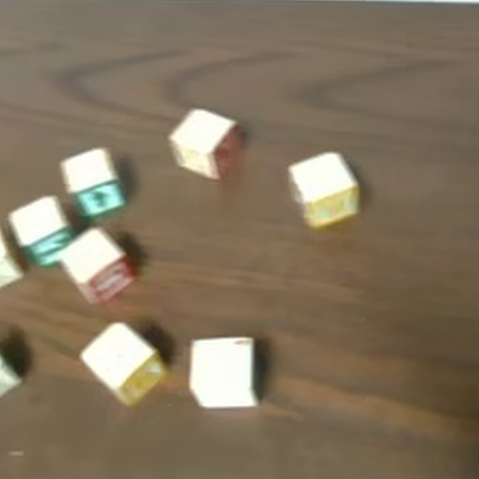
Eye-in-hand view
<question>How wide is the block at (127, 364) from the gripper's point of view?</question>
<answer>43 millimeters.</answer>
